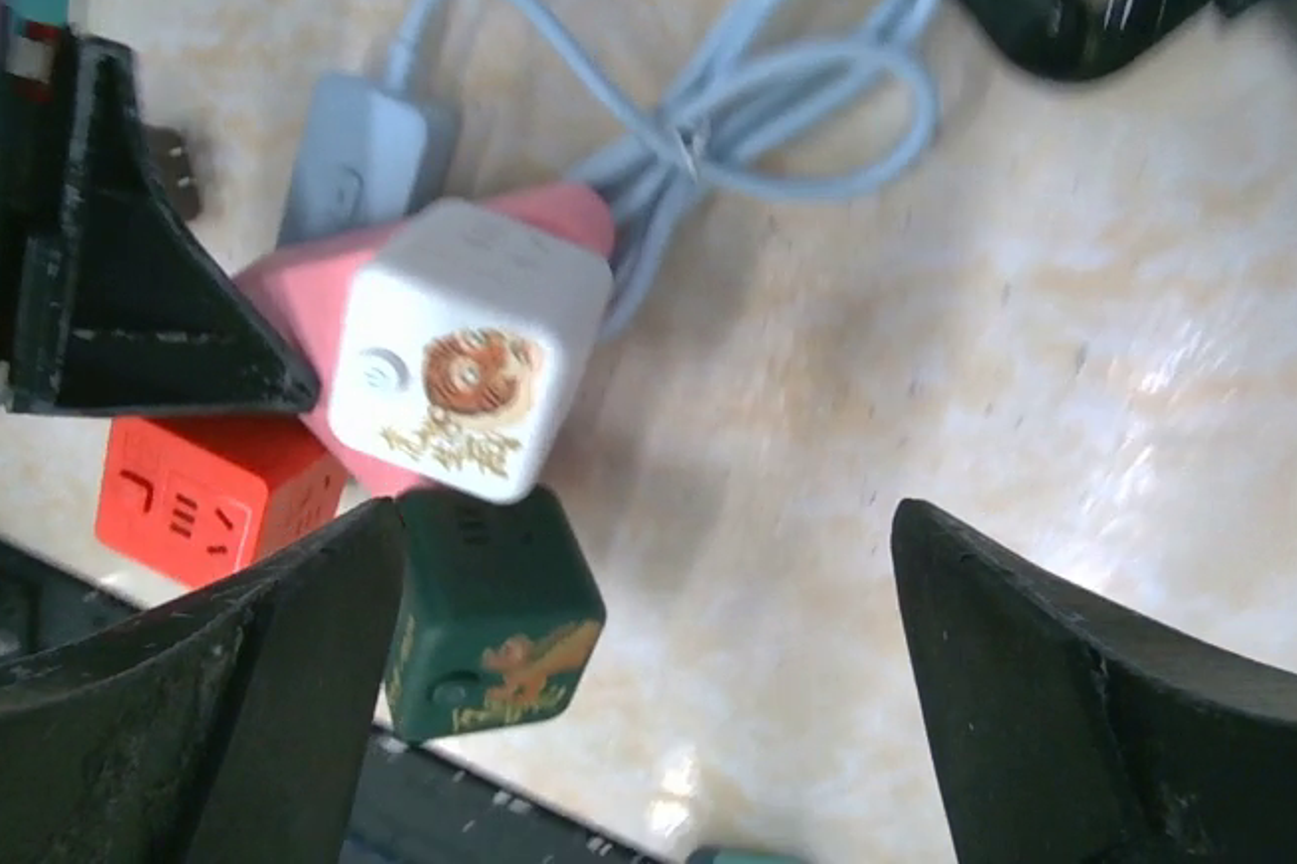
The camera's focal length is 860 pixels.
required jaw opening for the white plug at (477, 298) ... 2.3 inches.
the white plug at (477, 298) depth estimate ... 8.2 inches.
